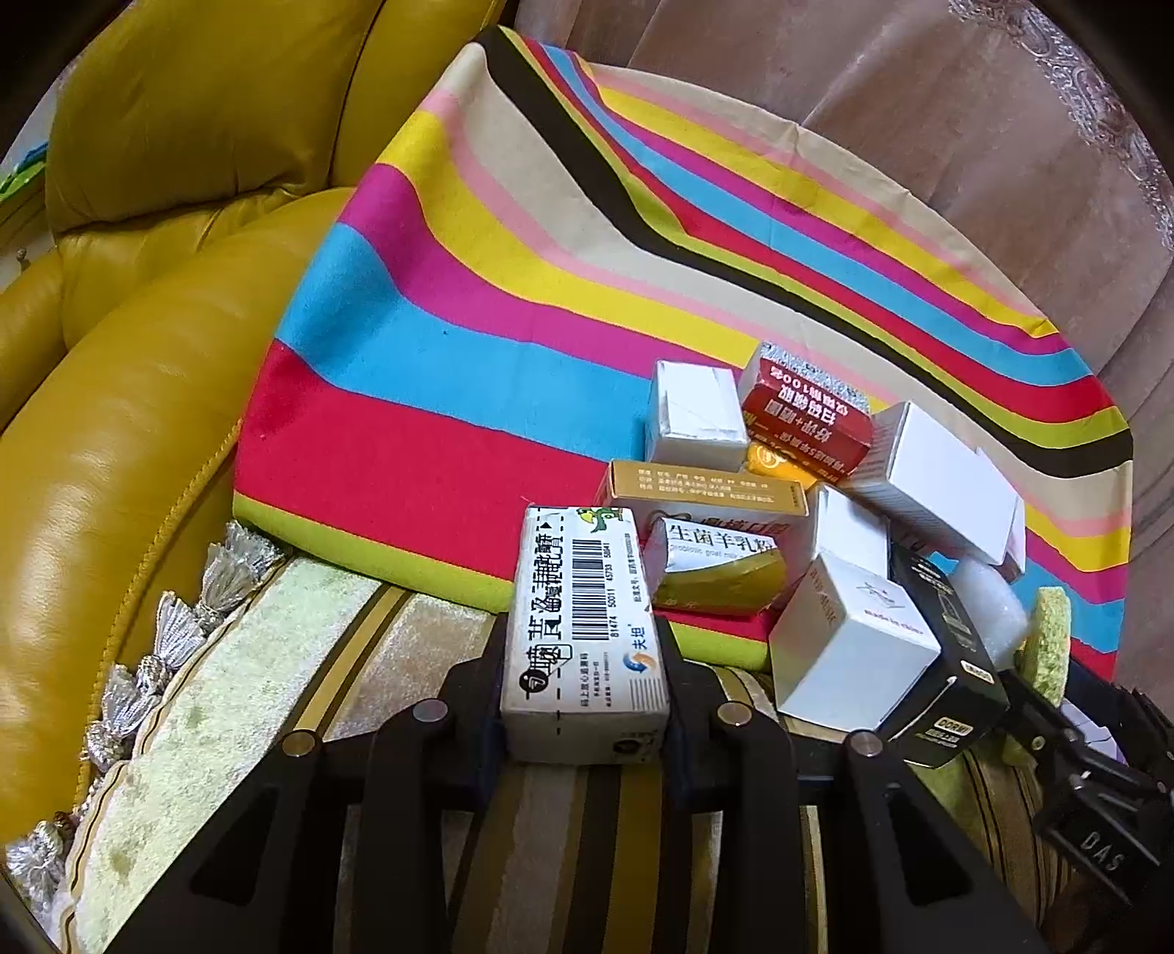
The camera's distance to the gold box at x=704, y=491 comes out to 6 inches.
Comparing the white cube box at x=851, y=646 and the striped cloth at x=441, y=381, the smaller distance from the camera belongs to the white cube box.
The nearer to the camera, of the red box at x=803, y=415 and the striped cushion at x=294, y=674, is the striped cushion.
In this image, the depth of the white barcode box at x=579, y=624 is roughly 4 inches.
